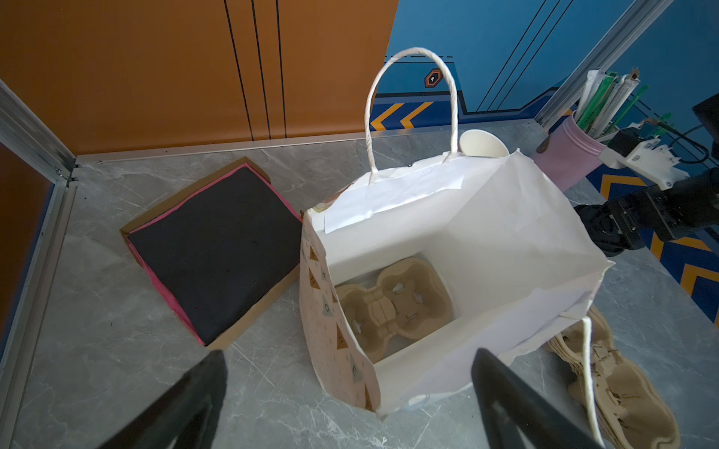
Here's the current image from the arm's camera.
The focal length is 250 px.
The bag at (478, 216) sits 0.298 m from the camera.
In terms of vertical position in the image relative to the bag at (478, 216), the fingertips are further down.
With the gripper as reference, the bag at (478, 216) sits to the right.
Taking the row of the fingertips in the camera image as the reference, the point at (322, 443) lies below it.
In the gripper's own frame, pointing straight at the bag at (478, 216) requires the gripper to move down.
